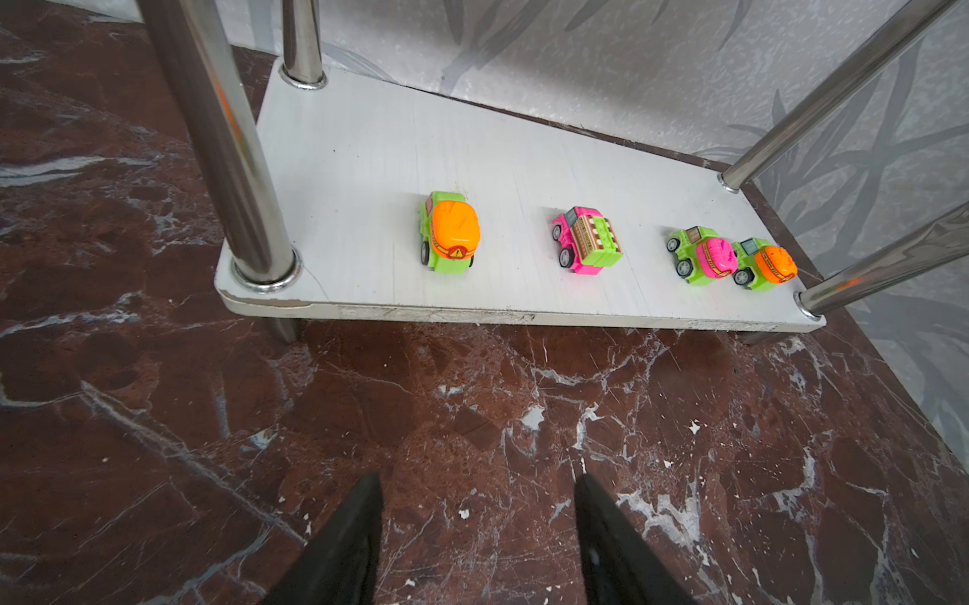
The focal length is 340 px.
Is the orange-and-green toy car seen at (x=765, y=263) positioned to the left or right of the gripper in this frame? Right
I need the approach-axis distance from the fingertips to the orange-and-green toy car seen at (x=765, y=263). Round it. Approx. 21 cm
